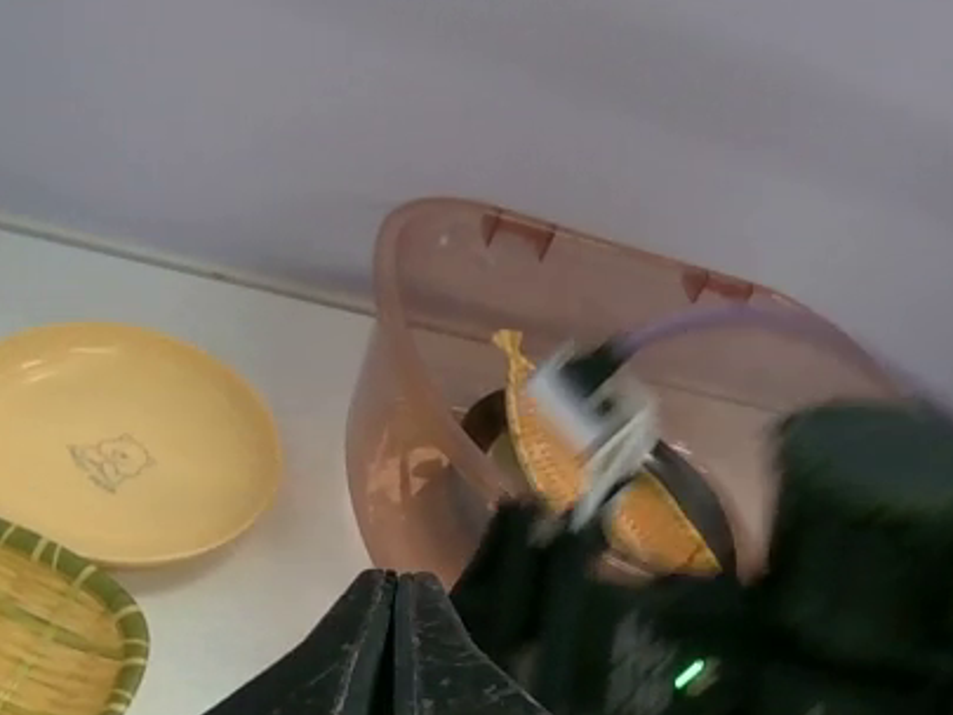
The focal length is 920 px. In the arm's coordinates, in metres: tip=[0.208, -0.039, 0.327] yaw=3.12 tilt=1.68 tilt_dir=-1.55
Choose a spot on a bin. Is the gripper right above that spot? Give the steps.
Bin: at (424, 403)
Going straight down, the gripper lands: below the image
Gap right in the image: about 0.067 m
Gap up in the image: about 0.272 m
Image right, in the arm's axes = (cos(yaw), sin(yaw)) = (cos(3.12), sin(3.12)) = (-1.000, 0.022)
Image up, in the arm's axes = (-sin(yaw), cos(yaw)) = (-0.022, -1.000)
Move = gap right * image right + gap up * image up = 0.067 * (-1.000, 0.022) + 0.272 * (-0.022, -1.000) = (-0.073, -0.271) m
Goal = tip + move = (0.208, -0.039) + (-0.073, -0.271) = (0.135, -0.310) m
Distance to move = sqrt((-0.073)^2 + (-0.271)^2) = 0.281 m
Lined up (within 0.02 m)? 0.281 >= 0.02, so no
